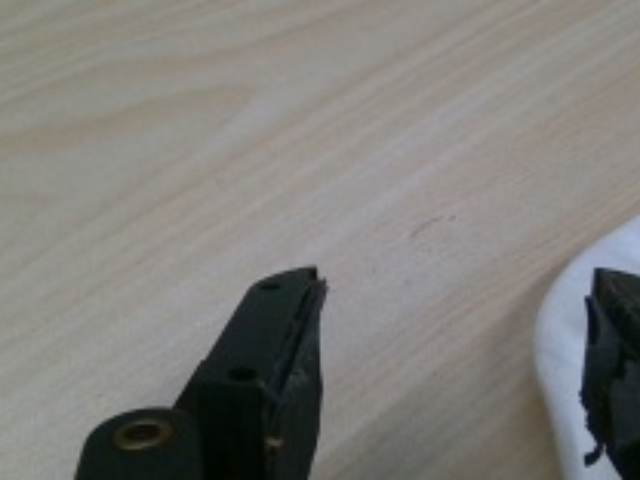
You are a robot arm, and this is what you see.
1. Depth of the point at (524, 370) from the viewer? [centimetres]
Maybe 13.0 cm.
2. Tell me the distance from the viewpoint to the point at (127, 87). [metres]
Depth: 0.176 m.
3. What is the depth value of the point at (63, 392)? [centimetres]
About 12.9 cm from the camera.
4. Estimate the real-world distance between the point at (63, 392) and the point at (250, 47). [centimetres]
approx 10.2 cm
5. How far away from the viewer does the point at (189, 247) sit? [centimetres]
Maybe 14.8 cm.
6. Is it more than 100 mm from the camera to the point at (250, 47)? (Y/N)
Y
